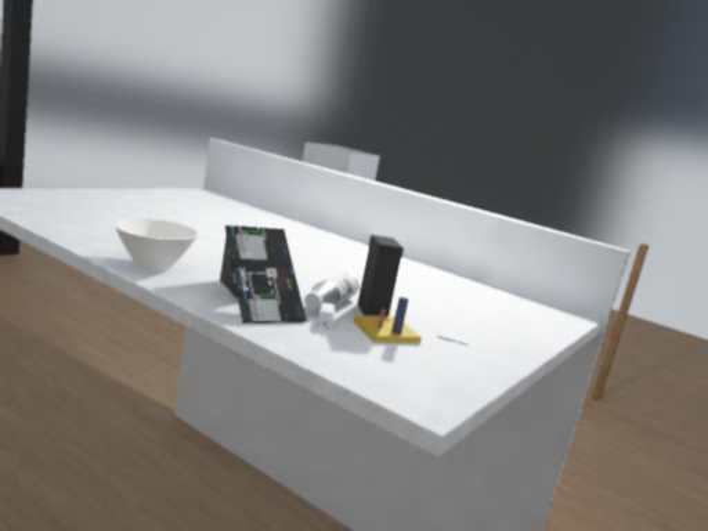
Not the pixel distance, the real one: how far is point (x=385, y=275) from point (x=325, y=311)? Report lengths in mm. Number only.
139
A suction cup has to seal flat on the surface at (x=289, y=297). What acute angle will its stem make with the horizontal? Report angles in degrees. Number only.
49
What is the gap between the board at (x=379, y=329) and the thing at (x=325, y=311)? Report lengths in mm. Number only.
39
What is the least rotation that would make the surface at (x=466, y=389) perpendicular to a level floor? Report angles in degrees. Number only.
90
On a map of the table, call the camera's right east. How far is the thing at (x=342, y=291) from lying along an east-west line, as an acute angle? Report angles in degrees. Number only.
67
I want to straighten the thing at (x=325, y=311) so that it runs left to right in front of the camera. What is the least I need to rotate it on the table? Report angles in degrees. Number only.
90
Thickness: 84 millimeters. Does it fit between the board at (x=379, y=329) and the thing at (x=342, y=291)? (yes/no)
no
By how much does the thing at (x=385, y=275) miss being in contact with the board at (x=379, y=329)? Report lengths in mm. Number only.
10
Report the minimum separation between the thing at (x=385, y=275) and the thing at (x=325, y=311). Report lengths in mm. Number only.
72
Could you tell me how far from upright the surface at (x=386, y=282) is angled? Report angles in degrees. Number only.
0
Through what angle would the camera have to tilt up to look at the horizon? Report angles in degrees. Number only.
14
